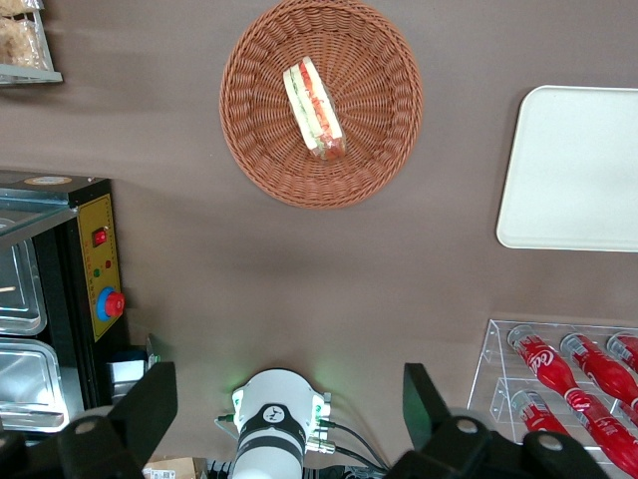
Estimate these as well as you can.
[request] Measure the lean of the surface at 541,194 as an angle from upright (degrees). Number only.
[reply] 90
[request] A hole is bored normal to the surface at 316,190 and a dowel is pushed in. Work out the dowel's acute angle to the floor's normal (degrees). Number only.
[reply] 50
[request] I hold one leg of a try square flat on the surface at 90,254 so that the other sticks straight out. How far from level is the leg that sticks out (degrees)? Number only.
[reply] 2
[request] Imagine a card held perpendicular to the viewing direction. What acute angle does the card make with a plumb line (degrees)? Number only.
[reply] 70
